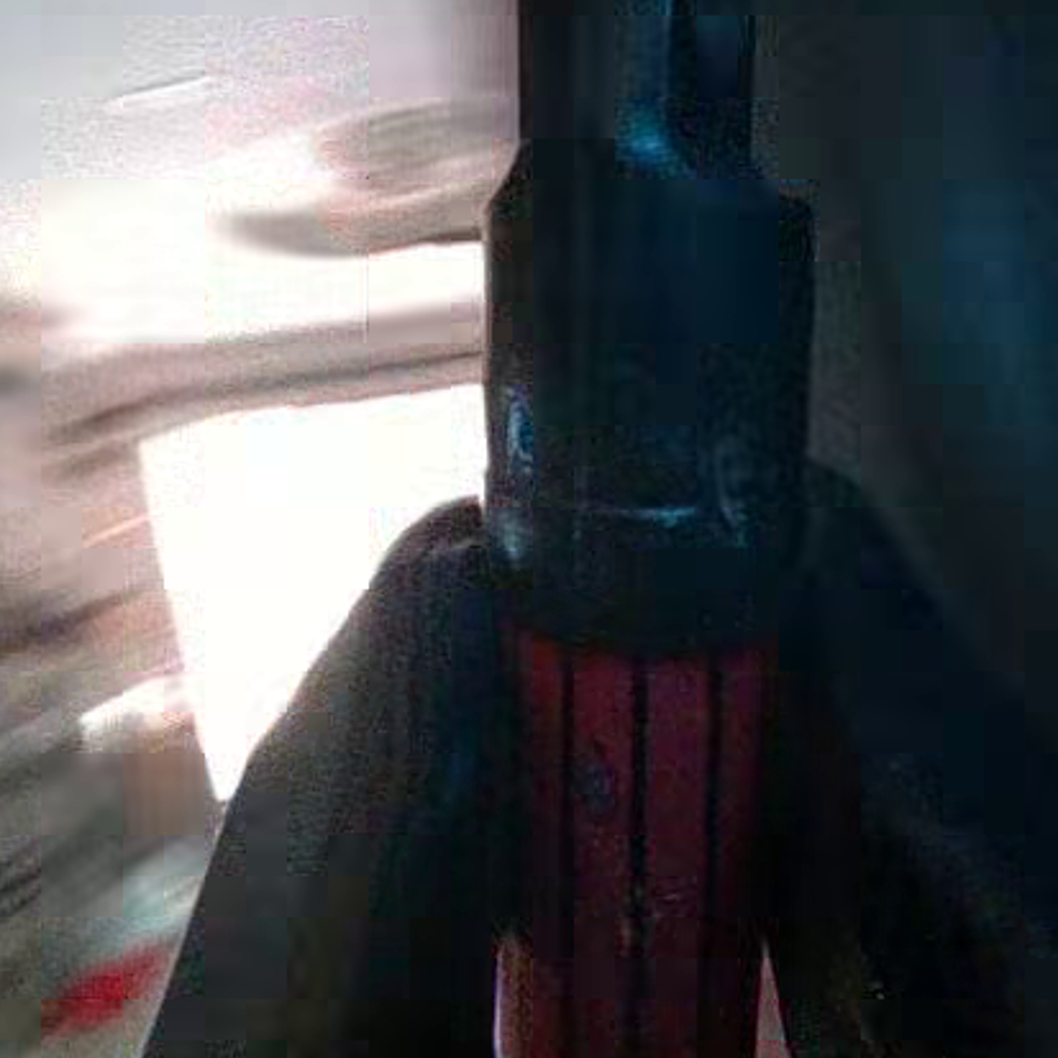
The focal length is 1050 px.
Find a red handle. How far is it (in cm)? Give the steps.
Position in the image: (631, 951)
Endpoints: (521, 857), (756, 865)
Apparent size = √((756 − 521)² + (865 − 857)²) = 235 px
True size ≈ 1.7 cm
Distance = focal length × true size / apparent size = 1050 × 1.7 / 235 = 7.6 cm
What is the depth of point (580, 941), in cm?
7.6
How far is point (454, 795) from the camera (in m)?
0.064
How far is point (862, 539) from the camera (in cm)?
7.7
